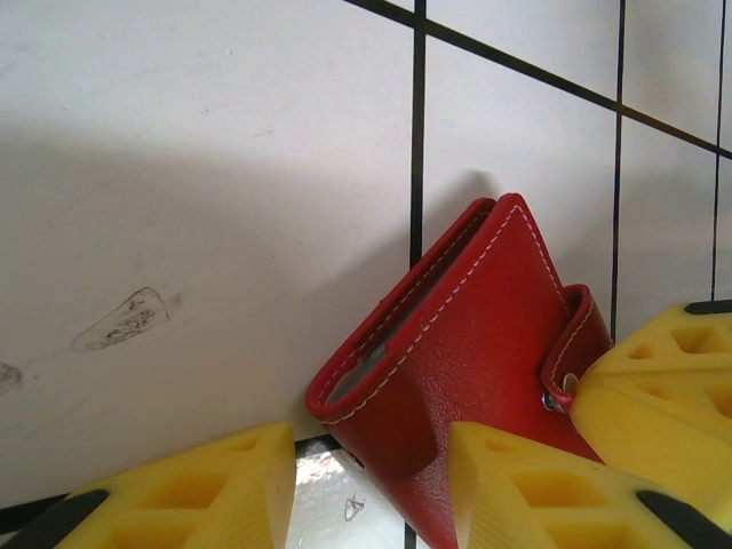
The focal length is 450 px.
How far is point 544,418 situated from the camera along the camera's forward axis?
4.78 inches

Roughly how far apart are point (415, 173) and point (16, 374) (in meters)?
0.09

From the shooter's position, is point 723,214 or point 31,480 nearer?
point 31,480

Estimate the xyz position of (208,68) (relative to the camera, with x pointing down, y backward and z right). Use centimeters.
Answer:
(-3.9, -8.3, -2.9)

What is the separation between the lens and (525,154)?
5.40 inches

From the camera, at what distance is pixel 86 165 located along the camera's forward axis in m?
0.07

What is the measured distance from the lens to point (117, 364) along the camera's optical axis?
76 millimetres

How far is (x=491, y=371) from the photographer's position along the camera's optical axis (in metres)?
0.11

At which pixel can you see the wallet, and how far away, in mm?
(480,343), 107 mm

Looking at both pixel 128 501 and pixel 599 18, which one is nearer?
pixel 128 501

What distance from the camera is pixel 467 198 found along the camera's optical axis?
0.403ft

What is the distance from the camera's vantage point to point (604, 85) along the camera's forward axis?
0.532ft

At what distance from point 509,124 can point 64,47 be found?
0.11m

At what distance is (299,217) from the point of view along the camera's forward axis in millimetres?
95

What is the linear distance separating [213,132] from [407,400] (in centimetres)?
6.5

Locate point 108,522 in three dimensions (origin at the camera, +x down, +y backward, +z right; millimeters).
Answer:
(31, -57, -33)

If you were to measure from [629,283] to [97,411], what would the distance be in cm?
18.2

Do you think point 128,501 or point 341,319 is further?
point 341,319
